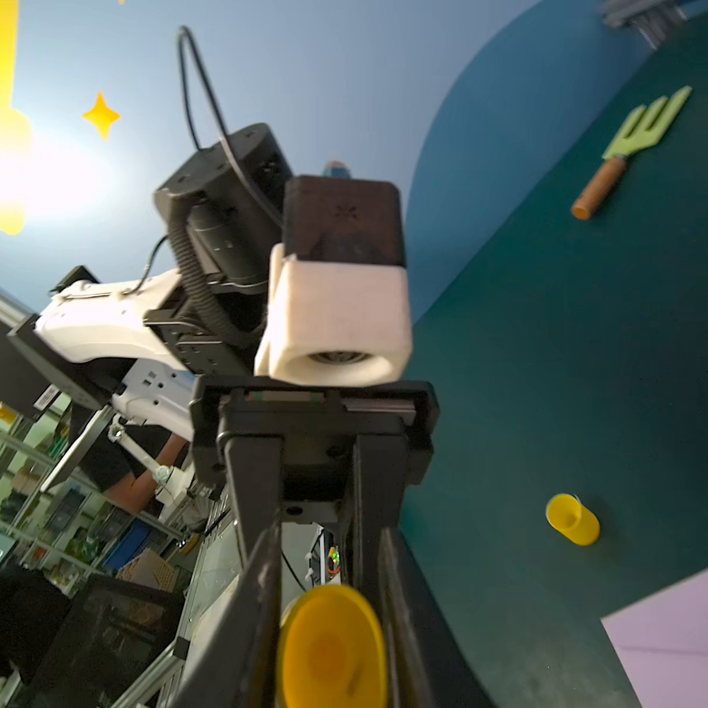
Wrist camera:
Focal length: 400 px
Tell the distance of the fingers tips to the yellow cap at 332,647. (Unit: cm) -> approx. 1.7 cm
